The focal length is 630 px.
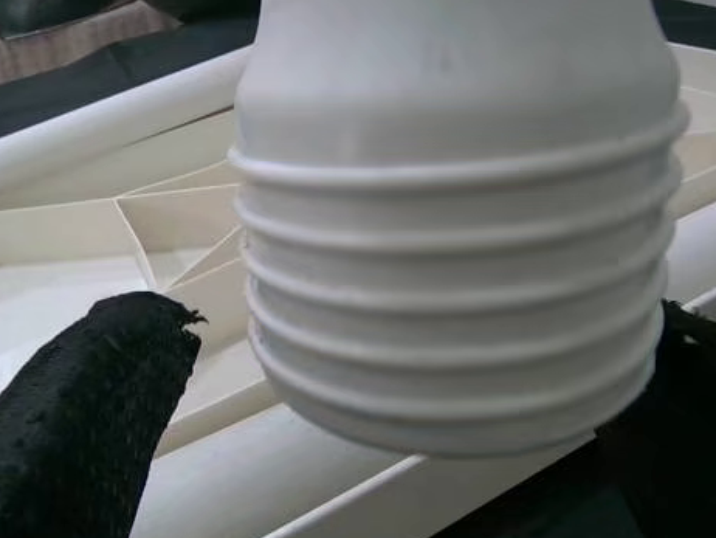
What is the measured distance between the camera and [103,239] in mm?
310

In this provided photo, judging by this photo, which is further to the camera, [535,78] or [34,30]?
[34,30]

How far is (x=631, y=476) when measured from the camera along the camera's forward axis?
83 millimetres

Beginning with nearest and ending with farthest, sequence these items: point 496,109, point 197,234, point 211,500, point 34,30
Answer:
point 496,109 < point 211,500 < point 197,234 < point 34,30

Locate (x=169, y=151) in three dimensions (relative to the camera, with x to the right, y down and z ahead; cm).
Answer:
(-11.2, -7.0, 36.8)

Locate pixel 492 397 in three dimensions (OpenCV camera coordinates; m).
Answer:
(0.013, 0.012, 0.061)

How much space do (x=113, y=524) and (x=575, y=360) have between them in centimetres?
5.4

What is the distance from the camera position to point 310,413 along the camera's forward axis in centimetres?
6.8

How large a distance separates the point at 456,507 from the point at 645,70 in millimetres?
134

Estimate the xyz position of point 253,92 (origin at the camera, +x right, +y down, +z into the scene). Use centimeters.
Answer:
(-1.1, -1.8, 6.3)

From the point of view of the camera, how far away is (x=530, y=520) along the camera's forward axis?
0.17m

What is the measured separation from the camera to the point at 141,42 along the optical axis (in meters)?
0.69

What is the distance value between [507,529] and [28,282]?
24.7 cm

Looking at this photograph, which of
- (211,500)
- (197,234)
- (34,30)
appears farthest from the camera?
(34,30)

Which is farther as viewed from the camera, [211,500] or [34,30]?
[34,30]

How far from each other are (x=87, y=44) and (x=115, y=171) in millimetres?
696

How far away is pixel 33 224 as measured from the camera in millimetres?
315

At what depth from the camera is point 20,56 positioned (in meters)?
0.90

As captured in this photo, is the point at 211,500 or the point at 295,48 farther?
the point at 211,500

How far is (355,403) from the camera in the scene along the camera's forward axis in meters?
0.06

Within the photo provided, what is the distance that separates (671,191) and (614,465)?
0.04 m

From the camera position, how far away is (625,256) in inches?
2.44
